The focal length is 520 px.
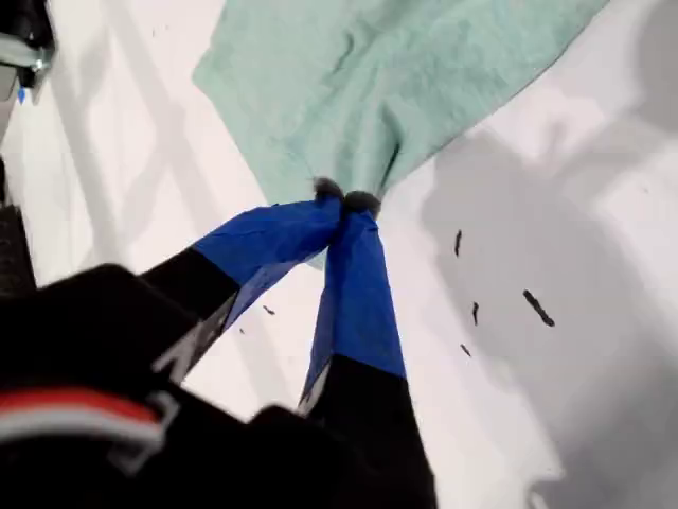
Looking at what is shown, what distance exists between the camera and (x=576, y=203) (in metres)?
0.20

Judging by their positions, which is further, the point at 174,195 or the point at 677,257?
the point at 174,195

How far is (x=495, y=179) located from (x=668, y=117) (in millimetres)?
63

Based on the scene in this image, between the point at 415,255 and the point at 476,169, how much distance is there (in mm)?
50

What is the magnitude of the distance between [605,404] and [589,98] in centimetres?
11.3

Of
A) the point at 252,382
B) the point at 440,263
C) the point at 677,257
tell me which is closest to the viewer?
the point at 677,257

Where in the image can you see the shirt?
(381, 74)

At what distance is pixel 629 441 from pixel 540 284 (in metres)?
0.06

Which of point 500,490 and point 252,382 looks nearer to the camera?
point 500,490

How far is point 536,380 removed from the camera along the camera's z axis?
0.21 metres

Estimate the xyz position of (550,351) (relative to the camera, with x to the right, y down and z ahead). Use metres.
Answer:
(0.084, 0.038, 0.205)

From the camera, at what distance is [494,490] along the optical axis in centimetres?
22.5

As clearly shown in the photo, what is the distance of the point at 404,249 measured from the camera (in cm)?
25.7

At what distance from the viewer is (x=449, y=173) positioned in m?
0.24

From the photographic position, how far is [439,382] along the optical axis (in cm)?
24.6

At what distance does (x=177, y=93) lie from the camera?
16.53 inches

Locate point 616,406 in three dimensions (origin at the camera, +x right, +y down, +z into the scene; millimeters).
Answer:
(100, 54, 187)

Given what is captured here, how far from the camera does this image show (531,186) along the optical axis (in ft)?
0.68
